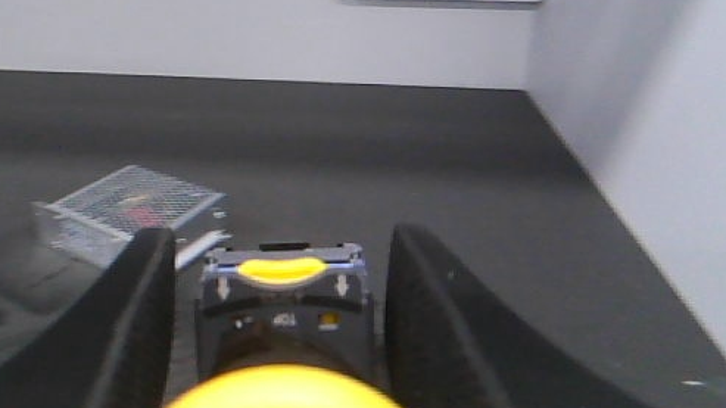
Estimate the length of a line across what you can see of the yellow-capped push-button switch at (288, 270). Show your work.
Physical size ≈ 1.4 cm
Edges: (239, 273), (324, 269)
Size in pixels = sqrt((324 - 239)^2 + (273 - 269)^2) = 85 px
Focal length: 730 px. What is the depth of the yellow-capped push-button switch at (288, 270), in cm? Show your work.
Depth = focal length * physical size / size in pixels = 730 * 1.4 / 85 = 12.0 cm
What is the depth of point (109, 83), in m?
1.033
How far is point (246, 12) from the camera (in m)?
1.027
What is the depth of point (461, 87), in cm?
103.7
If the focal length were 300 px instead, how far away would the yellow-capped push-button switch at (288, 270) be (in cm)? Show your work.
Depth = focal length * physical size / size in pixels = 300 * 1.4 / 85 = 4.9 cm
